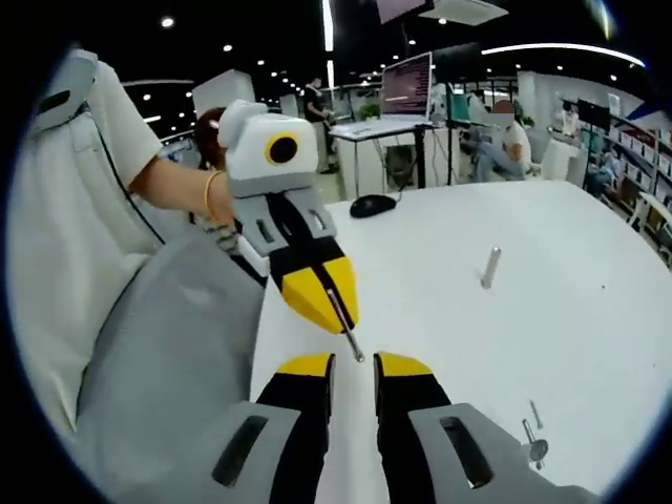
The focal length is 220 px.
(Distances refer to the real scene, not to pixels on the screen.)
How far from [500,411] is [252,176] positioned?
0.312 meters

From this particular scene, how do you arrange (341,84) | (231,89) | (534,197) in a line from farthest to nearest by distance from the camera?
(341,84) → (231,89) → (534,197)

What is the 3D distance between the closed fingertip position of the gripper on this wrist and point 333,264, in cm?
6.5

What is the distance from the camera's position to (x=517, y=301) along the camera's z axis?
24.0 cm

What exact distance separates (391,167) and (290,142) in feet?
8.000

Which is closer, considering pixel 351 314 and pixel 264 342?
pixel 351 314

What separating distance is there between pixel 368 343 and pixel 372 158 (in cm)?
199.8

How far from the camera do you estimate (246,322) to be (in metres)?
0.293

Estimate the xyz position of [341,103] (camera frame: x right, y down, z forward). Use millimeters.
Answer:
(-138, -3608, 4380)

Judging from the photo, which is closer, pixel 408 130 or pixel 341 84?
pixel 408 130

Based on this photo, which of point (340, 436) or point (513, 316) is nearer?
point (340, 436)

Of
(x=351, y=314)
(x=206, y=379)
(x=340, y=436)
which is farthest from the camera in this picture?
(x=206, y=379)

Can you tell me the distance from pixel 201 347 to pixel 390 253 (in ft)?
1.048

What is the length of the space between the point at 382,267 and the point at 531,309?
242 mm

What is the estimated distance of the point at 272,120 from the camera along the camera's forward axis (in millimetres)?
136

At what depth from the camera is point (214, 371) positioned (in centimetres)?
20.9

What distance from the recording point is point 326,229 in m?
0.175

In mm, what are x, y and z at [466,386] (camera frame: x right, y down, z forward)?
(123, 135, 176)

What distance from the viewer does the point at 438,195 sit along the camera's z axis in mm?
533

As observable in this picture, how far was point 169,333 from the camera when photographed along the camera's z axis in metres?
0.180

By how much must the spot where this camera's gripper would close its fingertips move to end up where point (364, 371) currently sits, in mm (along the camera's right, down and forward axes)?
(15, 63, 91)

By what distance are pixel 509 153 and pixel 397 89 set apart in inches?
67.06

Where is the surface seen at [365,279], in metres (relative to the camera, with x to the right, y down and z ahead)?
(0.028, 0.036, 0.332)

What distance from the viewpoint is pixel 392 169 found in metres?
2.360

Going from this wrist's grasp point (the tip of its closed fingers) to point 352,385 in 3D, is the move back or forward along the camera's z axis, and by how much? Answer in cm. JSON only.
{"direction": "forward", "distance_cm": 7.8}

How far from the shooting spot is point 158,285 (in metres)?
0.191

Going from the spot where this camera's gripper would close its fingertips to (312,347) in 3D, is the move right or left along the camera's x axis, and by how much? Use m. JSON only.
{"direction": "left", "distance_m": 0.046}
